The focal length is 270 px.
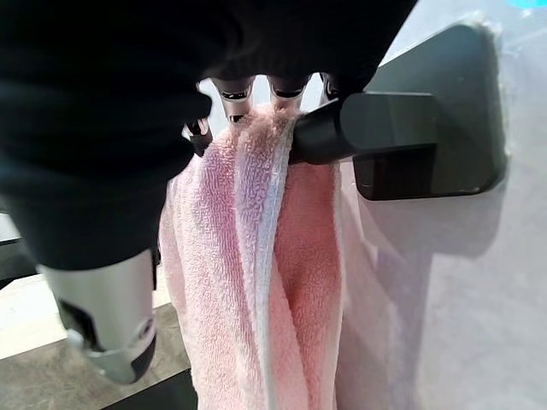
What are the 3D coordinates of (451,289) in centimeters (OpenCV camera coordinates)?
(8.7, 3.2, 12.3)

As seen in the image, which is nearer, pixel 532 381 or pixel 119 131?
pixel 119 131

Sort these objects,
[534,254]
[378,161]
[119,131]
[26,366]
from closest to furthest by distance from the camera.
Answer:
1. [119,131]
2. [534,254]
3. [378,161]
4. [26,366]

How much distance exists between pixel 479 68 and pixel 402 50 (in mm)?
36

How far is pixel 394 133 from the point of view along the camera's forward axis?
96 mm

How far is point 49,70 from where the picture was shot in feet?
0.127

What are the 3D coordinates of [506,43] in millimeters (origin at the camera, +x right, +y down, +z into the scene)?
(84, -60, 91)

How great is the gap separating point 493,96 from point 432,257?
0.228 feet

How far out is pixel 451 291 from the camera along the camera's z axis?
0.123m

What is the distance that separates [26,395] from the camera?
40.6 centimetres

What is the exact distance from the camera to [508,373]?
0.357ft

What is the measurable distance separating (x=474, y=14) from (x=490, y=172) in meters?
0.057

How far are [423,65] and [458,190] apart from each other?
0.179 ft

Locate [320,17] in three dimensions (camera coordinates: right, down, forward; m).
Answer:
(0.013, -0.045, 0.060)

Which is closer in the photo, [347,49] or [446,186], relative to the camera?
[347,49]

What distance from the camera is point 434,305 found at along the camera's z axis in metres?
0.132

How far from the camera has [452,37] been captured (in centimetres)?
10.3

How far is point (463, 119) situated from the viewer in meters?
0.104

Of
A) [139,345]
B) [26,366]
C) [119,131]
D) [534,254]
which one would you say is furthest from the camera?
[26,366]

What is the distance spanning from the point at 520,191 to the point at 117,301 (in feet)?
0.431

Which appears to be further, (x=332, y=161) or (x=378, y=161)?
(x=378, y=161)

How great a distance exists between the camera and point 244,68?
8.1 centimetres

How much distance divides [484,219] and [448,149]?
0.031 m
